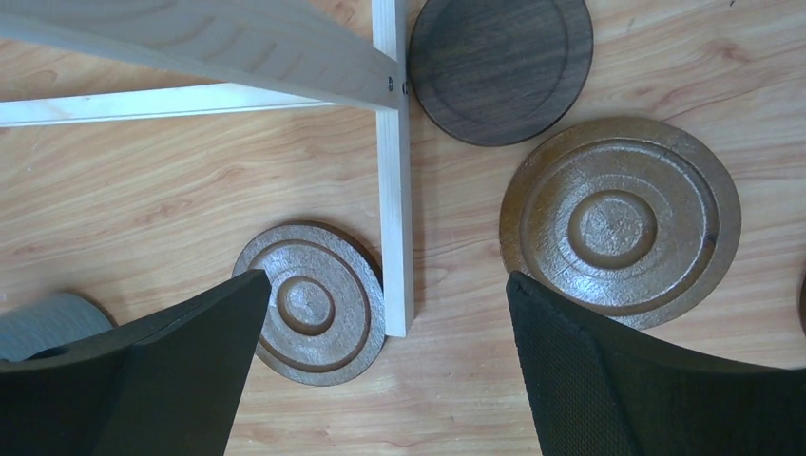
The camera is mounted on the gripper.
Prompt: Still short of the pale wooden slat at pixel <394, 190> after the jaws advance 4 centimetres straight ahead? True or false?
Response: true

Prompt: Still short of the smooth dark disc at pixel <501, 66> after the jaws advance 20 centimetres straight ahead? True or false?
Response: false

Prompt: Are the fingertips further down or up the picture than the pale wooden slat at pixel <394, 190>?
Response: down

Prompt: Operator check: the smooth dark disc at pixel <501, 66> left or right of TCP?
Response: right

